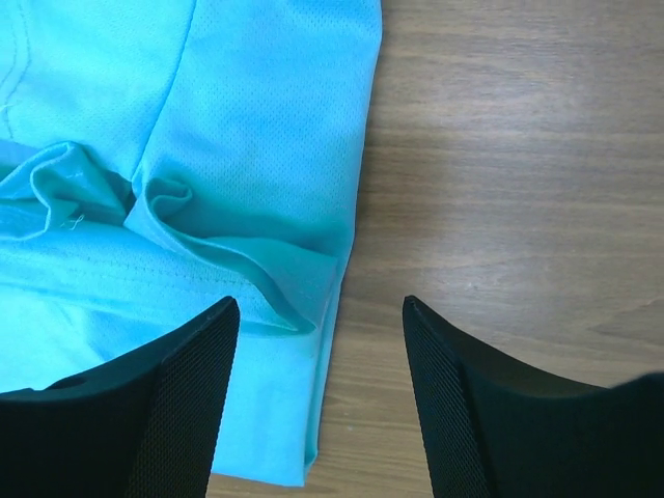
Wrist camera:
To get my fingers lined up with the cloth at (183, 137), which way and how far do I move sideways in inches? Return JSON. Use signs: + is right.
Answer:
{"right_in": -2.1}
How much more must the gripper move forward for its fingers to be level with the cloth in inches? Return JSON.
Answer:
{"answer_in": 2.3}
